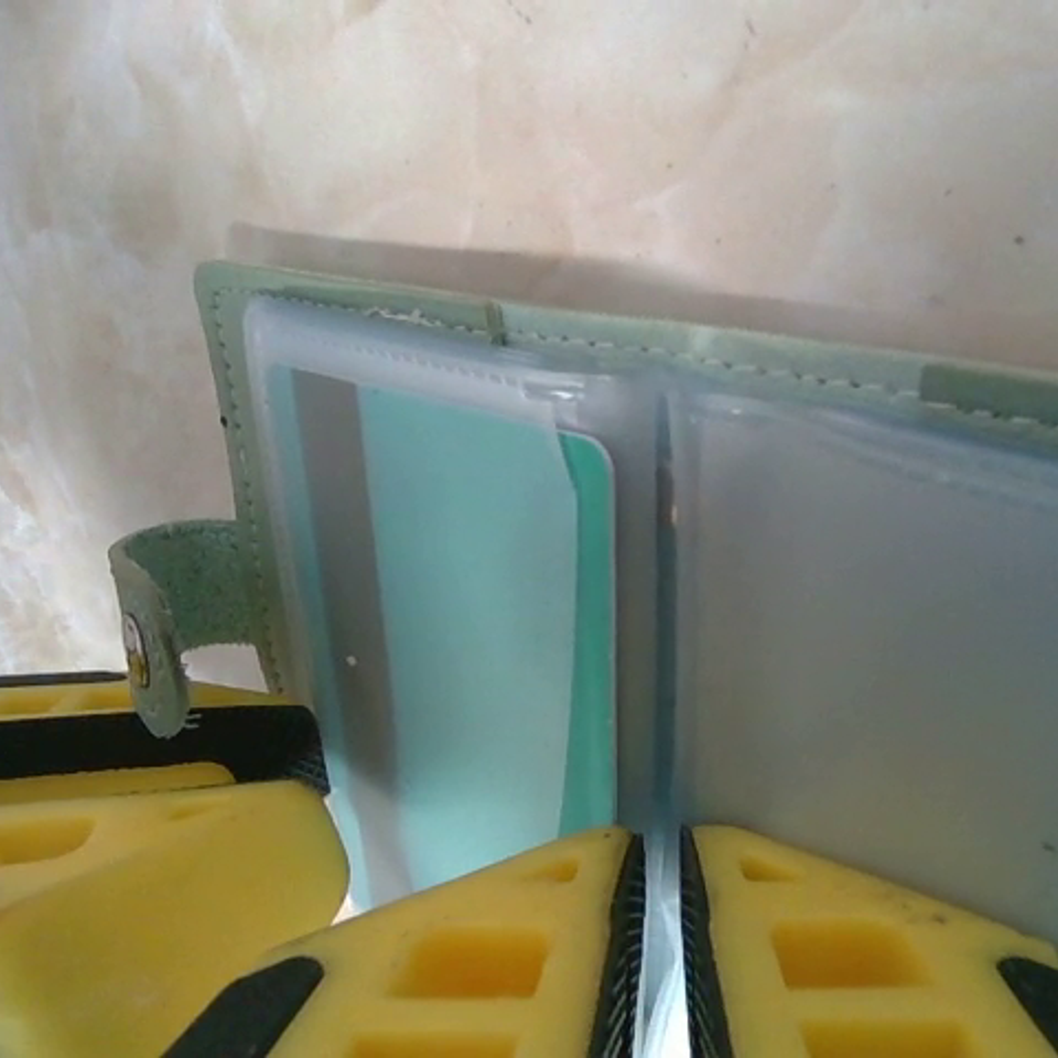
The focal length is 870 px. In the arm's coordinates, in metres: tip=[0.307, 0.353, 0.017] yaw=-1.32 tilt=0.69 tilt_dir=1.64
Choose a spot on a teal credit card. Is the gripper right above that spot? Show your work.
Teal credit card: pixel (448, 523)
Where the gripper would land: (672, 858)
Error right in the picture ≈ -0.033 m
Error up in the picture ≈ 0.032 m
Picture right, in the arm's axes = (cos(yaw), sin(yaw)) = (cos(-1.32), sin(-1.32)) = (0.248, -0.969)
Picture up, in the arm's axes = (-sin(yaw), cos(yaw)) = (0.969, 0.248)
Move = error right × picture right + error up × picture up = -0.033 × (0.248, -0.969) + 0.032 × (0.969, 0.248) = (0.023, 0.040) m
Target = tip + move = (0.307, 0.353) + (0.023, 0.040) = (0.330, 0.393) m
Distance to move = √(0.023² + 0.040²) = 0.046 m
Lined up (within 0.02 m)? 0.046 ≥ 0.02, so no
